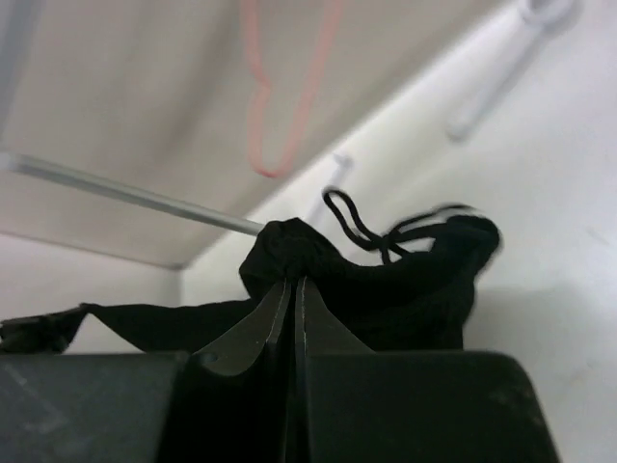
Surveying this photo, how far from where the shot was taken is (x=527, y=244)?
0.443 meters

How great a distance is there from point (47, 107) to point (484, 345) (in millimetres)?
712

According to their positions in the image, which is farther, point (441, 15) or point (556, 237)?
point (441, 15)

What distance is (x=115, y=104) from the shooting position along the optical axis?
60.1 cm

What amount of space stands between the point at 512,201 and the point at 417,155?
0.171 meters

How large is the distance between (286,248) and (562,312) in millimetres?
378

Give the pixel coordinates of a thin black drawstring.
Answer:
[351, 222]

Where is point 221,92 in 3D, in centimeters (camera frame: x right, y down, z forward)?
(-14.2, -22.7, 60.6)

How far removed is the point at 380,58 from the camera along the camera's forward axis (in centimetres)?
59.0

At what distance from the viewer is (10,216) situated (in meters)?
0.807

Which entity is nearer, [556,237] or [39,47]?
[556,237]

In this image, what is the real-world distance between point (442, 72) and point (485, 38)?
0.073 metres

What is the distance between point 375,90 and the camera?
641 millimetres

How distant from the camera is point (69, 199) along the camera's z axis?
0.785 metres

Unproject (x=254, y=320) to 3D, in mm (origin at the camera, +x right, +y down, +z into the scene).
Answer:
(-14, 22, 97)

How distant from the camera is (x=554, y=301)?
0.407 meters

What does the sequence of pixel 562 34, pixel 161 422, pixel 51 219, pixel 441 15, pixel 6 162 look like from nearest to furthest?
pixel 161 422 → pixel 6 162 → pixel 562 34 → pixel 441 15 → pixel 51 219

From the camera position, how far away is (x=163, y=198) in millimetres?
523
